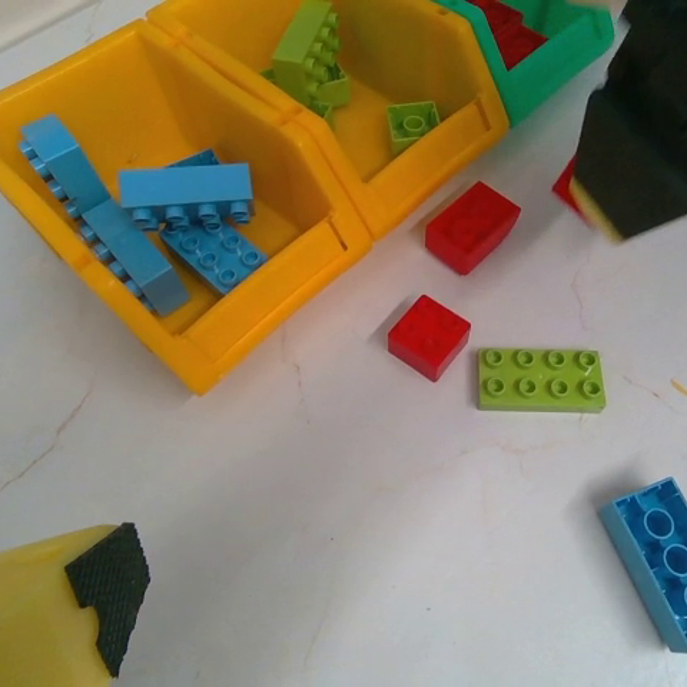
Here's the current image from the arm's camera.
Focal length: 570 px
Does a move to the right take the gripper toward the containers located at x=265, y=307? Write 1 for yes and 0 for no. 0
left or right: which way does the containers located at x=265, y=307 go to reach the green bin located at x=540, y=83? Right
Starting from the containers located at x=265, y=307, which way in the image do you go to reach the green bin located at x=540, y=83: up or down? Up
